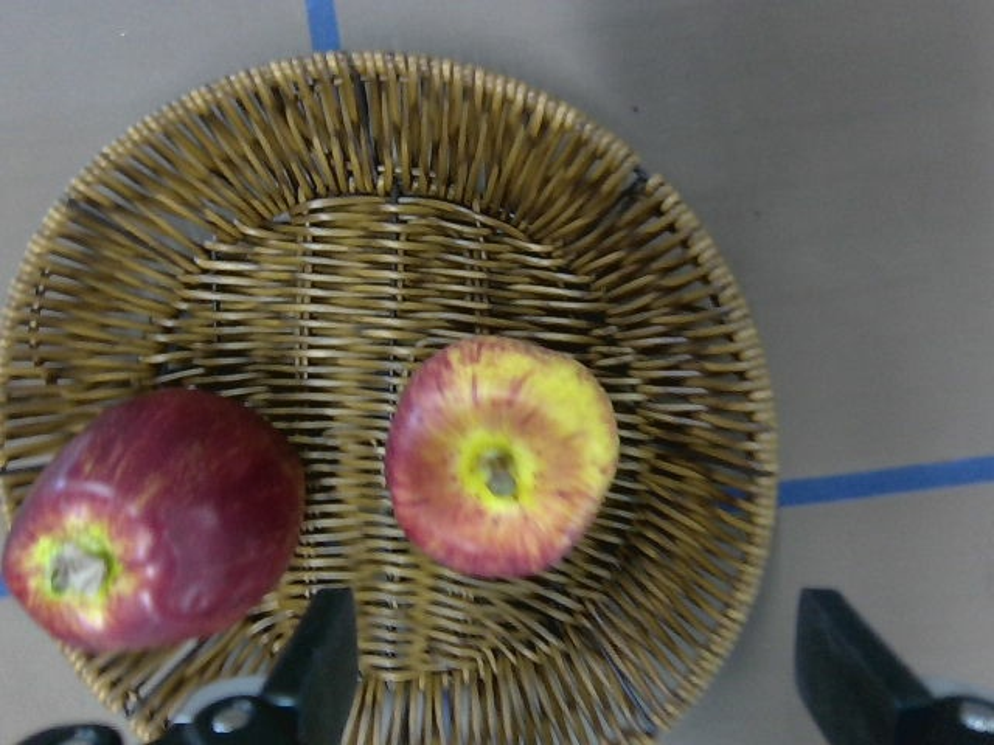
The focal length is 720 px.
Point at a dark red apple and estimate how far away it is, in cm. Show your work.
Pixel: (148, 520)
Opposite edges: (71, 441), (245, 615)
Apparent span = √((245 − 71)² + (615 − 441)²) = 246 px
Actual span ≈ 7.0 cm
Distance from the camera = focal length × actual span ÷ apparent span = 720 × 7.0 ÷ 246 = 20.5 cm
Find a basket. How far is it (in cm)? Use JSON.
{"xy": [468, 93], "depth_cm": 21.3}
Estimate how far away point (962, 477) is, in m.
0.260
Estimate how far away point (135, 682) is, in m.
0.238
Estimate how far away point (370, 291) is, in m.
0.248
